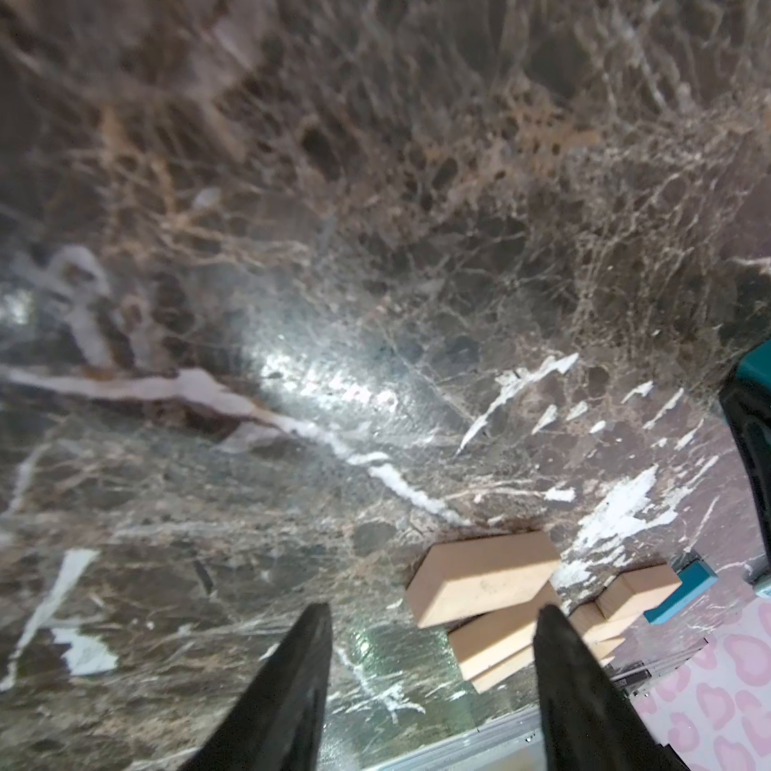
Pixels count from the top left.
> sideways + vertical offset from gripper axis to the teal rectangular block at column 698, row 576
0.204 metres right, 0.184 metres down
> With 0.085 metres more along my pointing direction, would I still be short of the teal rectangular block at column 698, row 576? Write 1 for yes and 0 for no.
1
